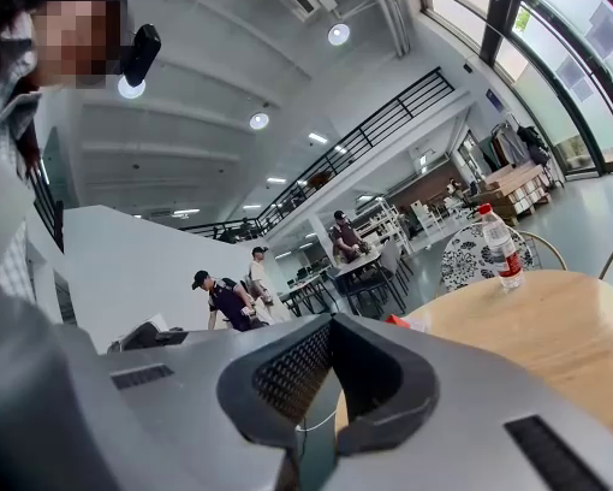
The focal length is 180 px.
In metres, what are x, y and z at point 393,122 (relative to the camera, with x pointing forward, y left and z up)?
(3.361, -1.978, 2.874)

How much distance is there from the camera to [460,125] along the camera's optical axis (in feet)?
9.792

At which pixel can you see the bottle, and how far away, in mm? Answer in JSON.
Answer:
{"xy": [499, 250], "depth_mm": 280}

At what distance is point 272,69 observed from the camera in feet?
11.472

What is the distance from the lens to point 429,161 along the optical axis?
4760mm

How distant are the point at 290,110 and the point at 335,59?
78.14 inches

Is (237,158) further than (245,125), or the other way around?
(237,158)

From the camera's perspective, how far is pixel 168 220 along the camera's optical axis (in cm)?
654.5

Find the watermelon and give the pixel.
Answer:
(399, 321)

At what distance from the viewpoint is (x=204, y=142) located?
488.8cm

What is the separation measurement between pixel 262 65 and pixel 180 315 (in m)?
5.667

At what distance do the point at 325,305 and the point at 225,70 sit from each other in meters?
6.064

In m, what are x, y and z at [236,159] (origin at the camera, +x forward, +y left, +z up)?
(5.930, 2.565, 2.976)

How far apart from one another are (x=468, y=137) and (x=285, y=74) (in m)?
5.318

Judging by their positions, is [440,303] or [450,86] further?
[450,86]

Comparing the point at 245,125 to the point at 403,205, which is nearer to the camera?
the point at 245,125

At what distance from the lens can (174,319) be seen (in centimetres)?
244.6

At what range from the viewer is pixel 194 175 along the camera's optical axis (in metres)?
5.711

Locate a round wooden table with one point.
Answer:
[549,335]

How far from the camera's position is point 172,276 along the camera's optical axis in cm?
281.0
